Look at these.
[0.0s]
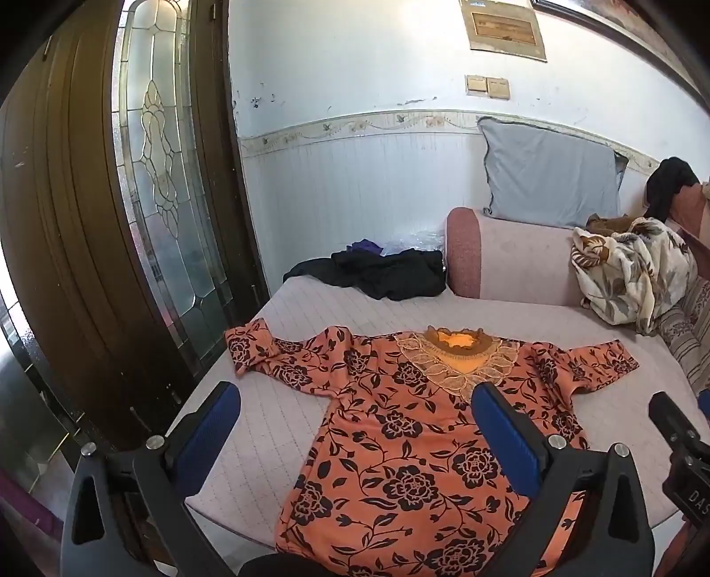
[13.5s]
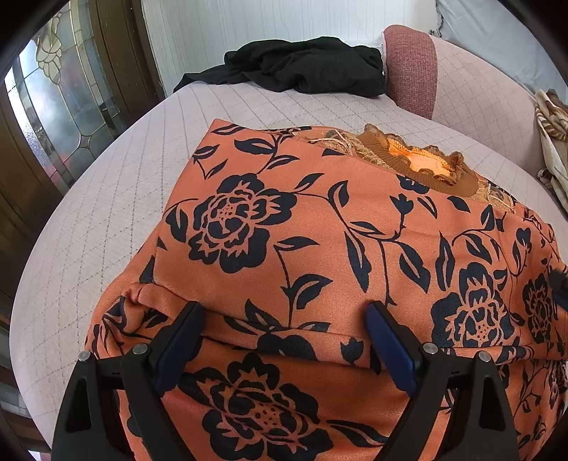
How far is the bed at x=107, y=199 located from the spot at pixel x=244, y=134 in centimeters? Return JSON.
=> {"estimate_cm": 18.3}
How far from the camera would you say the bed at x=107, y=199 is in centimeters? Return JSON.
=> {"estimate_cm": 19.6}
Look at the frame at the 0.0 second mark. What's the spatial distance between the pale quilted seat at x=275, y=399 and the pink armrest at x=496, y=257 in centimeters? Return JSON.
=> {"estimate_cm": 68.9}
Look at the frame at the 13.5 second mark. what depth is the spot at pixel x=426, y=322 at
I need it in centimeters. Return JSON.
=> {"estimate_cm": 9.9}
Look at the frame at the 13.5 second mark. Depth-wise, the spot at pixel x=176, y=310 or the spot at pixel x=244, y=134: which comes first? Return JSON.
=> {"estimate": "spot at pixel x=176, y=310"}
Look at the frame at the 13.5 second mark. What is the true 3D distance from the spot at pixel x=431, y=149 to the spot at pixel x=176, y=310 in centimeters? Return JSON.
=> {"estimate_cm": 30.4}
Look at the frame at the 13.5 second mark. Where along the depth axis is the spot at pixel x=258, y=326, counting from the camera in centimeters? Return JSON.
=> {"estimate_cm": 10.8}
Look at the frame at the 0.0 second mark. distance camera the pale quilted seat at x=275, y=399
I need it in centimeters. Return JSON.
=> {"estimate_cm": 47.8}
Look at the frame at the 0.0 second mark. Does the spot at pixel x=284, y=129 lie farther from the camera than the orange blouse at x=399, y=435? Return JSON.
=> {"estimate": true}
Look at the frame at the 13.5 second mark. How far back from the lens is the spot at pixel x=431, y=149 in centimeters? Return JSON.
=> {"estimate_cm": 20.6}
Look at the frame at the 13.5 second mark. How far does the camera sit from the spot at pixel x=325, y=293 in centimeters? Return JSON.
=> {"estimate_cm": 11.4}
